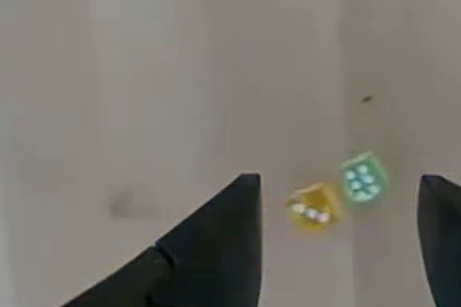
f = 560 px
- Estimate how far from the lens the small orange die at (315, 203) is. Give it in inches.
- About 8.1 inches from the camera.
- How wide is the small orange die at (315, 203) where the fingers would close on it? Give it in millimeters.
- My estimate is 19 millimeters.
